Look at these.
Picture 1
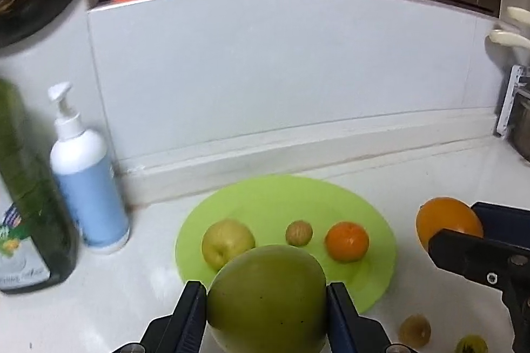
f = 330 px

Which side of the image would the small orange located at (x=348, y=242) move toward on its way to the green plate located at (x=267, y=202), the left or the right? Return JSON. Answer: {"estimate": "left"}
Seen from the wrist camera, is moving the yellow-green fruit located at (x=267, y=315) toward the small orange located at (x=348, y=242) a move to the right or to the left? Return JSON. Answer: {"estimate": "right"}
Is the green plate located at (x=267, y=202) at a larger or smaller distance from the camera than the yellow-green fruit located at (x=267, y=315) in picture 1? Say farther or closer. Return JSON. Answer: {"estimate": "farther"}
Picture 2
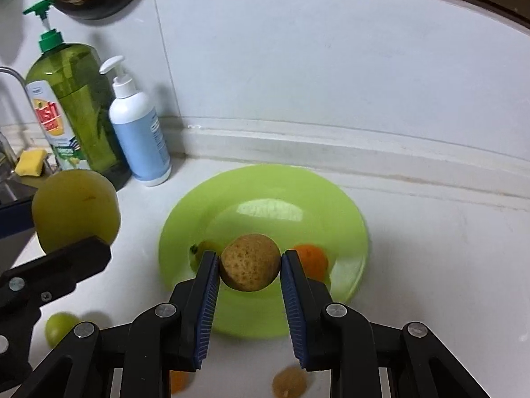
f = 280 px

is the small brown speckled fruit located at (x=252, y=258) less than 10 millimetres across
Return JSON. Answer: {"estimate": false}
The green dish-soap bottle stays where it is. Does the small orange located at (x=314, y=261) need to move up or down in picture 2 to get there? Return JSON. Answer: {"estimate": "up"}
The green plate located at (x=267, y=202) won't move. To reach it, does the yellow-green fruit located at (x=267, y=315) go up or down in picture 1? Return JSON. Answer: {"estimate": "up"}
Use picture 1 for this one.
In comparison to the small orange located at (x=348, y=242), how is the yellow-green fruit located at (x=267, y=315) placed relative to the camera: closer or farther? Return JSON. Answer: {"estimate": "closer"}
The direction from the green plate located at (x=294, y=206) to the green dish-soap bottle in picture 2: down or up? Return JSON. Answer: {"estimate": "up"}
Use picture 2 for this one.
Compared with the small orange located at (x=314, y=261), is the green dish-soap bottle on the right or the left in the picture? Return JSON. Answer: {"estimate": "left"}
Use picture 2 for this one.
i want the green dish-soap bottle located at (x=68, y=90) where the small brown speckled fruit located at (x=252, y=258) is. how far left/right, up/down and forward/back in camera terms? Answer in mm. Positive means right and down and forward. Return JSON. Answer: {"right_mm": 222, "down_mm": 144, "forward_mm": -158}
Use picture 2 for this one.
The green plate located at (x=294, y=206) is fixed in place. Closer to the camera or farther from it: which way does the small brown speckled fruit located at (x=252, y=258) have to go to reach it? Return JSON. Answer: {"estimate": "farther"}
